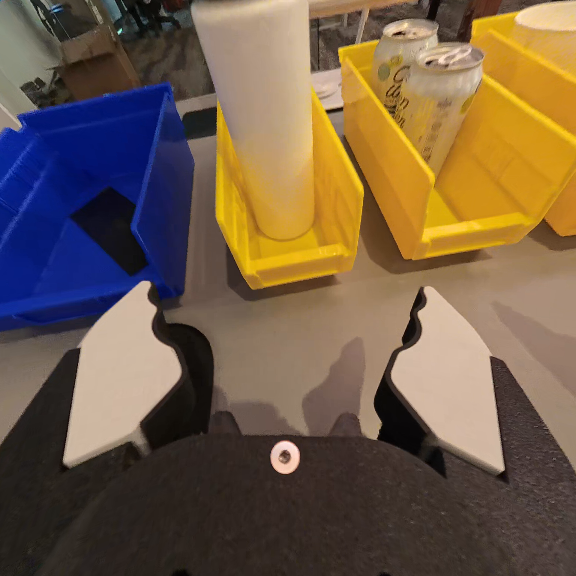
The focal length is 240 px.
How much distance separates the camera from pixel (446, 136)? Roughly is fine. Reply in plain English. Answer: It's roughly 9 inches from the lens.
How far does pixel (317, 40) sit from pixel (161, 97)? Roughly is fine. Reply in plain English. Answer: approx 140 inches
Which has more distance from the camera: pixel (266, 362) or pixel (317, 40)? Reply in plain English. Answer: I think pixel (317, 40).
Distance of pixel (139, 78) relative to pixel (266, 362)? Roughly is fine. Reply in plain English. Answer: I get 166 inches.
